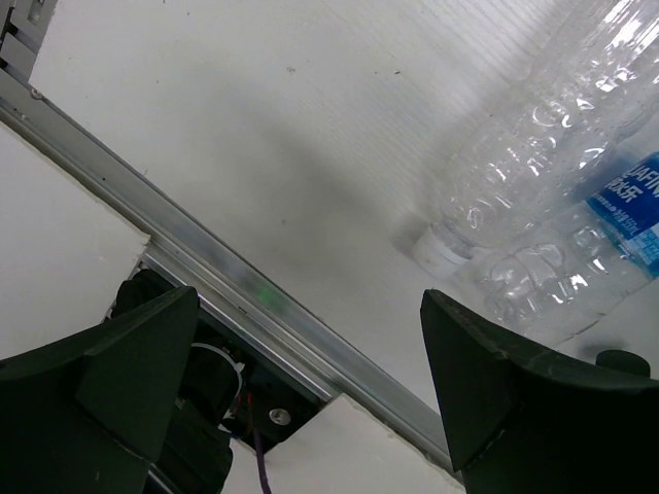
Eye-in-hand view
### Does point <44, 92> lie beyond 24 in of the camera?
no

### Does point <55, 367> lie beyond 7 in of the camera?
no

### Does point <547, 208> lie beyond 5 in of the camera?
yes

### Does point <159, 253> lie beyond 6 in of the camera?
yes

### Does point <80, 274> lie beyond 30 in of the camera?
no

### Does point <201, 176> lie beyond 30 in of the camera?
no

